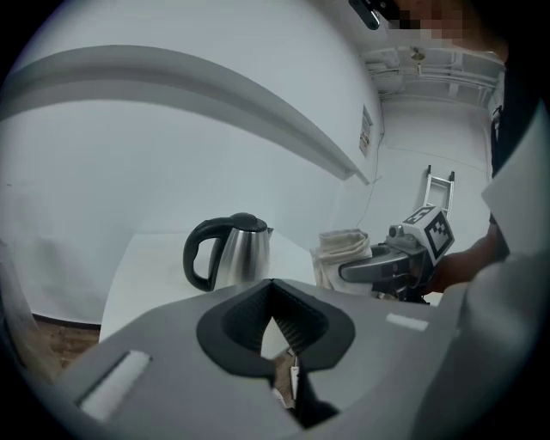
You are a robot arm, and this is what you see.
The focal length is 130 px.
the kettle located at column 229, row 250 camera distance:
25.2 cm
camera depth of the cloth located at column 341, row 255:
17.9 cm
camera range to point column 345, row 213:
154.7 cm
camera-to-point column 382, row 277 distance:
15.0 cm
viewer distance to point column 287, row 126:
67.7 cm
